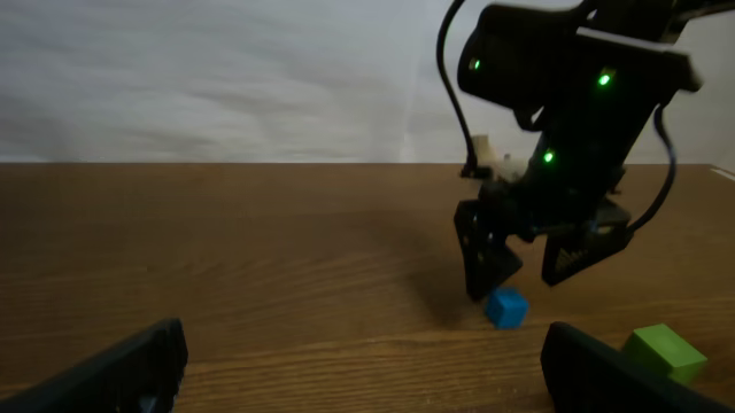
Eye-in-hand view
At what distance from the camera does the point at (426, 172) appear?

657 mm.

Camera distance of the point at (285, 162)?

635 mm.

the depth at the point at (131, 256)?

387 mm.

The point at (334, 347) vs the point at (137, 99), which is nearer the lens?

The point at (334, 347).

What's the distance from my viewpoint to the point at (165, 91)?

536 mm.

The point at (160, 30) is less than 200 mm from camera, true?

No.

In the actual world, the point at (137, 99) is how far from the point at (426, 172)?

465 mm.

